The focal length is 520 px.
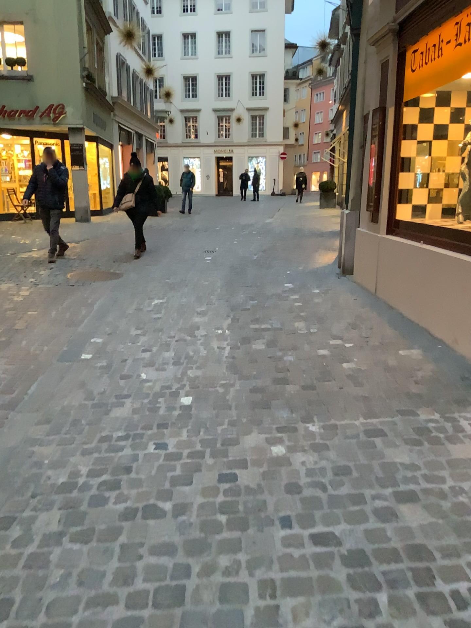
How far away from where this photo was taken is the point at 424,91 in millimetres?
4273

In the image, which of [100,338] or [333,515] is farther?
[100,338]

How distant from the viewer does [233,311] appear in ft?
16.1

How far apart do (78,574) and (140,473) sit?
59cm

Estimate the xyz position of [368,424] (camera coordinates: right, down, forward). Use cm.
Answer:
(69, 60, 267)

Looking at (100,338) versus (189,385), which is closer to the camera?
(189,385)

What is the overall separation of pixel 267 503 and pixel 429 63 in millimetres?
3777

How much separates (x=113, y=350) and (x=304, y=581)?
262 cm

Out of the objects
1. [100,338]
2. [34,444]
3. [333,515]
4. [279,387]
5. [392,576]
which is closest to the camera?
[392,576]

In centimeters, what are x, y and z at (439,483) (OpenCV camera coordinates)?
(84, 72, 213)

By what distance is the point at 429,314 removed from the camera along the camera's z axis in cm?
403

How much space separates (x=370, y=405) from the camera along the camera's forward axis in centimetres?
290

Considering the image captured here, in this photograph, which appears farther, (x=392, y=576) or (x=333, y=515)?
(x=333, y=515)

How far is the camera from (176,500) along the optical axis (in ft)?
6.84

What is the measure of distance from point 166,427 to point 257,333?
65.9 inches

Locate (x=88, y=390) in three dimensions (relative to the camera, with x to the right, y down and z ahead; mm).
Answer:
(-906, 514, 3215)

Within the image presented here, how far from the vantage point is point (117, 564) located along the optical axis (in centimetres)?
175

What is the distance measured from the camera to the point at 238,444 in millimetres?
2520

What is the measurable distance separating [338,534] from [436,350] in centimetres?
216

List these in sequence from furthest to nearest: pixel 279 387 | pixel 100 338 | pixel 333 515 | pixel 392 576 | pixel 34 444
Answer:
1. pixel 100 338
2. pixel 279 387
3. pixel 34 444
4. pixel 333 515
5. pixel 392 576

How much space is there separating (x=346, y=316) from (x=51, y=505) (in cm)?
313

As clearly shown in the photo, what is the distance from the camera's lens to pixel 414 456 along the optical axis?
2340mm

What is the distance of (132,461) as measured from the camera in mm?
2387
